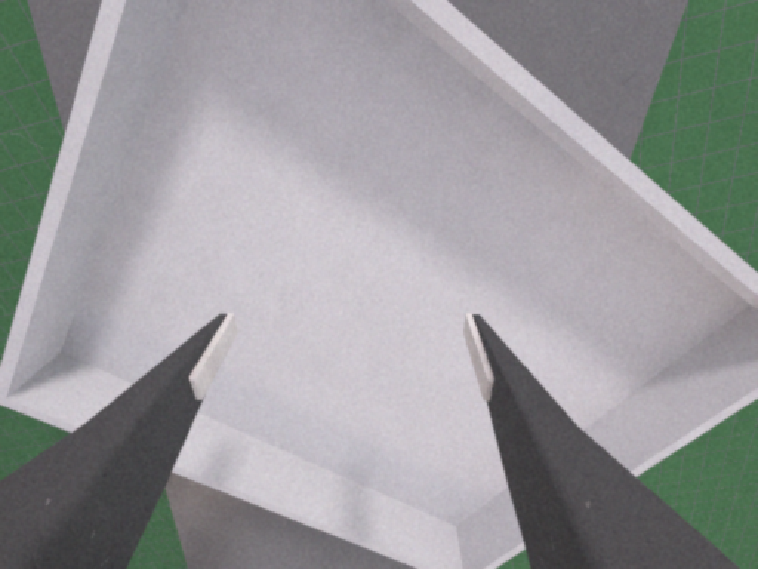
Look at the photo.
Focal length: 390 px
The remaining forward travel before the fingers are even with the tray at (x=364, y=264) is 7 cm.
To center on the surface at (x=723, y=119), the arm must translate right.
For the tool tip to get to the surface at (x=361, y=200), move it 0 cm right, 2 cm up and 7 cm forward.
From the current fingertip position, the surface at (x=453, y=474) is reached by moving 6 cm right, 17 cm down and 6 cm forward.
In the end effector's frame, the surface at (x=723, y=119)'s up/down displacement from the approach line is 5 cm up.
